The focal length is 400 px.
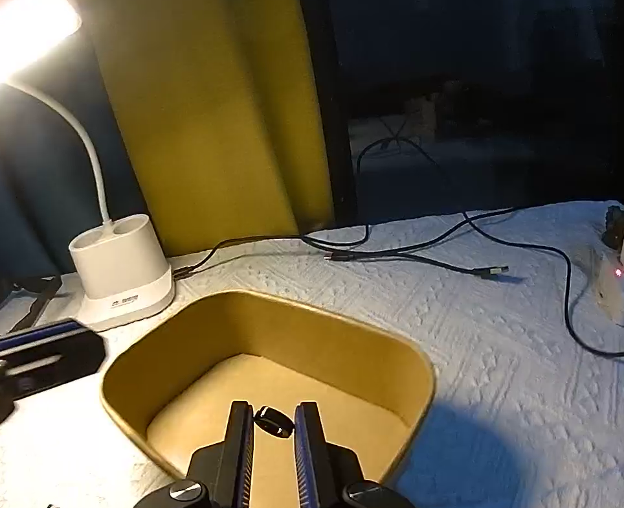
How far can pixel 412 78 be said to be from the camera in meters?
0.39

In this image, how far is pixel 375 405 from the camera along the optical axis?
21.0 centimetres

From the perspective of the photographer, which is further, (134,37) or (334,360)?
(134,37)

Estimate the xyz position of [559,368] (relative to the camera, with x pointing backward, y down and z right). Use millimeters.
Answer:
(-218, 67, 165)

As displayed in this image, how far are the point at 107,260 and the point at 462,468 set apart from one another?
0.35m

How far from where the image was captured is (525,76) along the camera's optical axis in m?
0.38

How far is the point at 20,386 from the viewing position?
0.10m

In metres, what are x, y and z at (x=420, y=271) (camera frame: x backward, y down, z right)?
(-0.348, 0.014, 0.097)

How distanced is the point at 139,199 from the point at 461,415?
1.342 ft

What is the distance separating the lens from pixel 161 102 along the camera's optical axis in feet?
1.19

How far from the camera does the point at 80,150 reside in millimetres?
401

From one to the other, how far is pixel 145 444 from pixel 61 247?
0.41 meters

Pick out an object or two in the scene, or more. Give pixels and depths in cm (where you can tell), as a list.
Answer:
- small dark ring (272, 422)
- white desk lamp (123, 275): 36.6 cm
- tan oval bin (378, 339): 19.4 cm

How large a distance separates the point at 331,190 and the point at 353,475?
38.4 cm

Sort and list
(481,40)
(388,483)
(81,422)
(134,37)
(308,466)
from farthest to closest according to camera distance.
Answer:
1. (481,40)
2. (134,37)
3. (81,422)
4. (388,483)
5. (308,466)

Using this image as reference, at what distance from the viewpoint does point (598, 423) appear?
0.17 metres

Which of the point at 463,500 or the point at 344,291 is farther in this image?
the point at 344,291

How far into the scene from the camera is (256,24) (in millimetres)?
318
